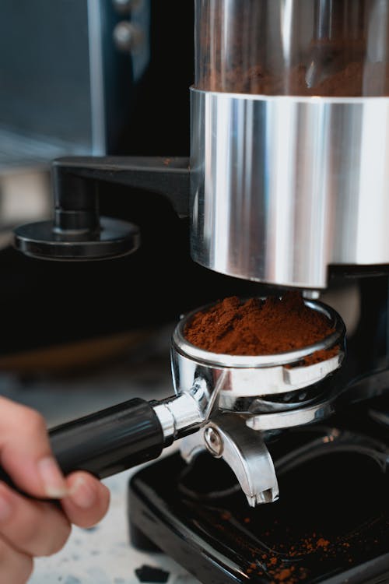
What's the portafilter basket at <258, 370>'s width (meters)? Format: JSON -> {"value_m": 0.069}
